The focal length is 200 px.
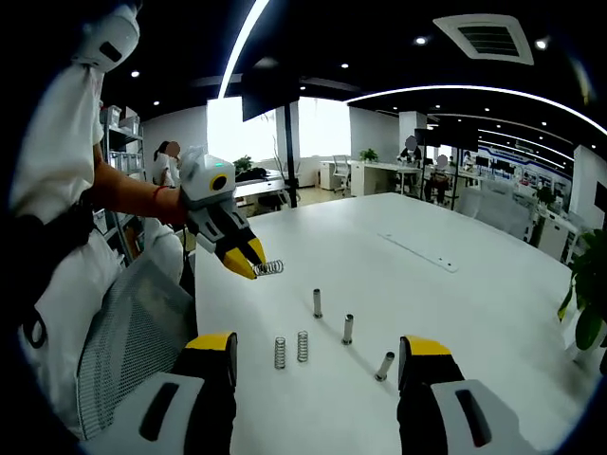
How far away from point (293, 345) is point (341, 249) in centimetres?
33.1

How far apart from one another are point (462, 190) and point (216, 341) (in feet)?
4.257

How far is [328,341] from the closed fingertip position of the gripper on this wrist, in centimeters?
19.1

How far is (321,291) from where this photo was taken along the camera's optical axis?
406mm

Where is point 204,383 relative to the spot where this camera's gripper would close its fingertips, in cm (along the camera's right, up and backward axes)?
(-4.5, 0.8, 7.1)

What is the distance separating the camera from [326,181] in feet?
15.794

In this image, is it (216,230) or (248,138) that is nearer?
(216,230)

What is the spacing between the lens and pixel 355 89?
373.8 centimetres

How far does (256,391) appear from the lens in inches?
8.25

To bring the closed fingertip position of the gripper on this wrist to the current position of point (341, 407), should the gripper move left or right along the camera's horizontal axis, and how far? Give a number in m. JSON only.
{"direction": "right", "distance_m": 0.033}

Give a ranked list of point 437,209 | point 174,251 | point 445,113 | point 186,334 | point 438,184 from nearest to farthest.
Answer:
point 186,334 < point 174,251 < point 437,209 < point 438,184 < point 445,113

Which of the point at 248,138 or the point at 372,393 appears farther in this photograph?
the point at 248,138

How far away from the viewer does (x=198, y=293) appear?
1.294 ft

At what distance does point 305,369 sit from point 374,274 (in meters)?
0.276

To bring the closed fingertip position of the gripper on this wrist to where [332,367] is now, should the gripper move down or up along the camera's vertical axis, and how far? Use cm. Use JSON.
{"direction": "down", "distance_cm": 11.6}

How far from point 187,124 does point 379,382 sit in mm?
4949

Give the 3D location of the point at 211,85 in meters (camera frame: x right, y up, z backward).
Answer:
(-2.075, 3.222, -2.780)

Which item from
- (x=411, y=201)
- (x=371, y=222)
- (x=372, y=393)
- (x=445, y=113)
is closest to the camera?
(x=372, y=393)

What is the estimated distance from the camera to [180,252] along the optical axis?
2.841ft

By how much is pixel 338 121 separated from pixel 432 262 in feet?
17.970

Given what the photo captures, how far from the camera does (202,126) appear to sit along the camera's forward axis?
337.5 centimetres

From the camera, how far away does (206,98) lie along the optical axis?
10.262 feet

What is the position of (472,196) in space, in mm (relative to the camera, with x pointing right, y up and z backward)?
(894, 258, -839)

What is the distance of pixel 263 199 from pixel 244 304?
2509 millimetres

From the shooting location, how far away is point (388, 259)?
0.506m

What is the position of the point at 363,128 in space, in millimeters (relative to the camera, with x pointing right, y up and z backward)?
(1525, 3403, -5152)

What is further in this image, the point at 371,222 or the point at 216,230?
the point at 371,222
